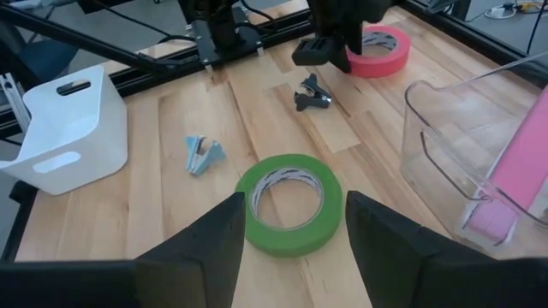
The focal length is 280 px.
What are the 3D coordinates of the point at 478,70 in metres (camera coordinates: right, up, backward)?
(0.312, 0.129, -0.414)

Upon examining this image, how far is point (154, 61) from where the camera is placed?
0.53 meters

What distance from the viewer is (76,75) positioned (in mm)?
483

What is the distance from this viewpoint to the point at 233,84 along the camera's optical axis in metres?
0.51

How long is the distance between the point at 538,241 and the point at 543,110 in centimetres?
13.7

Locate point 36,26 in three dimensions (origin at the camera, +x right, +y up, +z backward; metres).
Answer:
(-0.369, 0.203, -0.431)

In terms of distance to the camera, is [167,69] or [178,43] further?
[178,43]

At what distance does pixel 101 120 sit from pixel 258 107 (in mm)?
226

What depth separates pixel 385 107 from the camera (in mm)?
400

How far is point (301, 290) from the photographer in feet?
0.88

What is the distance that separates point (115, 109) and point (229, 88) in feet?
0.63

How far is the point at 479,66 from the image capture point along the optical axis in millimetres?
419

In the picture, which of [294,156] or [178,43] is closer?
[294,156]

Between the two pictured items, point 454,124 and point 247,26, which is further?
point 247,26

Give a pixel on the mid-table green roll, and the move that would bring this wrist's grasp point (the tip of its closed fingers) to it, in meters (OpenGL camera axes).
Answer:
(290, 204), offset (0.012, -0.038, -0.219)

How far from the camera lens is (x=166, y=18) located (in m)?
2.70

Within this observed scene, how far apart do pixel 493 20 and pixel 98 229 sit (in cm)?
271.4

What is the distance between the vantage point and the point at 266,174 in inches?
13.21
